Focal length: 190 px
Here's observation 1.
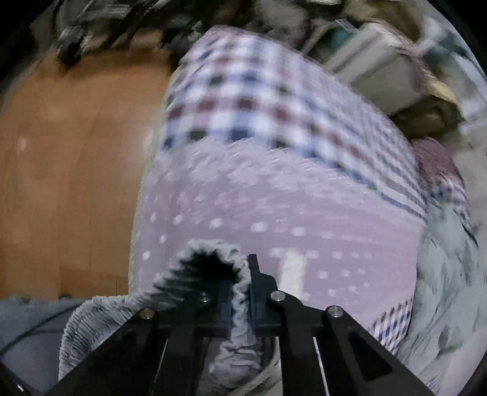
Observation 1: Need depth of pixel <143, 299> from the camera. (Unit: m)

The camera is 0.10 m from pixel <143, 299>.

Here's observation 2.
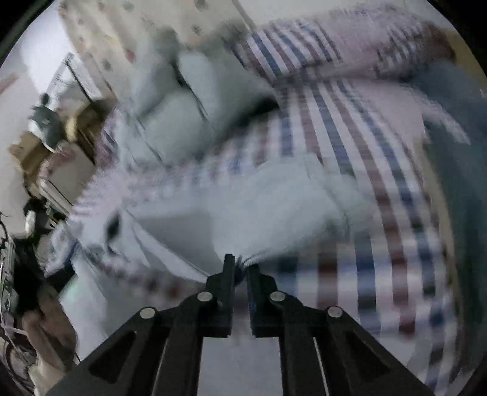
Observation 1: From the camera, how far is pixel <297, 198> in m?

Looks like 0.19 m.

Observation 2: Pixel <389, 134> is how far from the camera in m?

About 0.27 m.

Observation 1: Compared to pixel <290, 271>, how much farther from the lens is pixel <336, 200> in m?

Pixel <336, 200> sits 0.04 m further back.

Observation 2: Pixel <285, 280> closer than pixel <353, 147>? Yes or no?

Yes

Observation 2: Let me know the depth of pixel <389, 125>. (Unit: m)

The camera is 0.28 m from pixel <389, 125>.

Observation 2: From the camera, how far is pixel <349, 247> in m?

Depth: 0.20 m.

